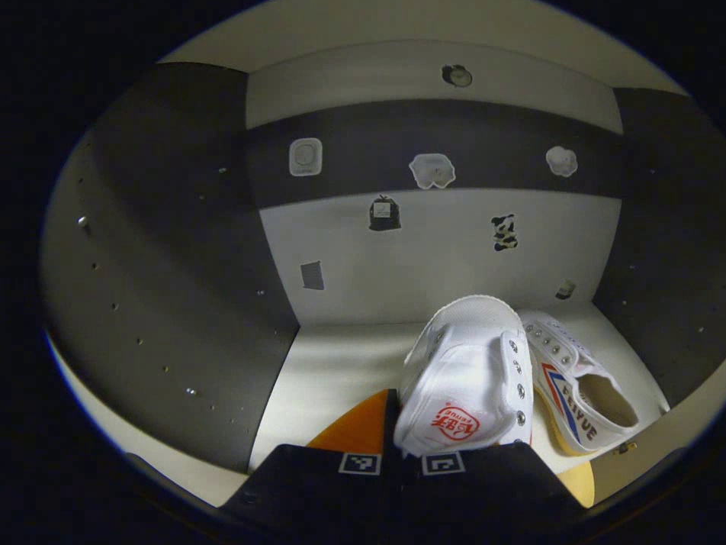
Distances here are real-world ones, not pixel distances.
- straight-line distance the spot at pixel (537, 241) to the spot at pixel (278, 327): 14 in
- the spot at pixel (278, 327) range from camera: 12 in
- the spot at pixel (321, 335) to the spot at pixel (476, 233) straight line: 10 in
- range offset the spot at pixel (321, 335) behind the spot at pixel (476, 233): 4 in
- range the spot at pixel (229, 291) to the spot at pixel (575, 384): 13 in
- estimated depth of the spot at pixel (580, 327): 10 in
